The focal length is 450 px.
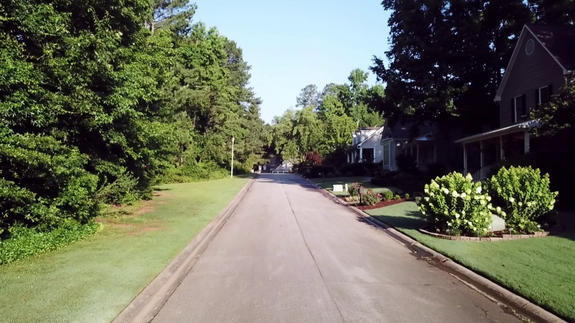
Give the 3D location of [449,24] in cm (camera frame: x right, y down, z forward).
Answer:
(1106, -932, 3062)

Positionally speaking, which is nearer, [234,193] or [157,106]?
[157,106]

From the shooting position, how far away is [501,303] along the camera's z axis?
22.6 feet

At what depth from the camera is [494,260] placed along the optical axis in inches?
363

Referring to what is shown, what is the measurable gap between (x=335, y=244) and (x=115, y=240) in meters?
5.59

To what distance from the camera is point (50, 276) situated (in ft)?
24.7

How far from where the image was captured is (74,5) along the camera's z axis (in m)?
13.8

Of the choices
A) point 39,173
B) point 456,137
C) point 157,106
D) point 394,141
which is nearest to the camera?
point 39,173

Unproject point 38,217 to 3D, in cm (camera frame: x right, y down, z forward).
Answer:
(-597, 134, 1077)

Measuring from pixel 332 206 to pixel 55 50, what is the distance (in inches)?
557

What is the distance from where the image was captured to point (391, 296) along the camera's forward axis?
7047mm

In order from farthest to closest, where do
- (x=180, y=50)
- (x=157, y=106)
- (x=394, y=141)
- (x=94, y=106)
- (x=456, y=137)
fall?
(x=394, y=141) → (x=456, y=137) → (x=180, y=50) → (x=157, y=106) → (x=94, y=106)

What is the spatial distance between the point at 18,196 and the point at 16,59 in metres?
3.06

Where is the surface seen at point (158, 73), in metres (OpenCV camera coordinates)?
(-5.68, -3.90, 19.84)

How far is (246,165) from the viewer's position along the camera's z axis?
7556 cm

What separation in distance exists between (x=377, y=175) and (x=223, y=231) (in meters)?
27.7

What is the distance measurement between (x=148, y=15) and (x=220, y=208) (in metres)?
9.07

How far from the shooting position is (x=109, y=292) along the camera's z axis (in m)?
6.74

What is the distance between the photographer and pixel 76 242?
1084cm

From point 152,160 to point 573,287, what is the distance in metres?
17.6

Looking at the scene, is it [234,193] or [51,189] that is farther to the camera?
[234,193]

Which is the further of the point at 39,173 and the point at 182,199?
the point at 182,199

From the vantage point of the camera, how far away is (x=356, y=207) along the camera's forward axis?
848 inches
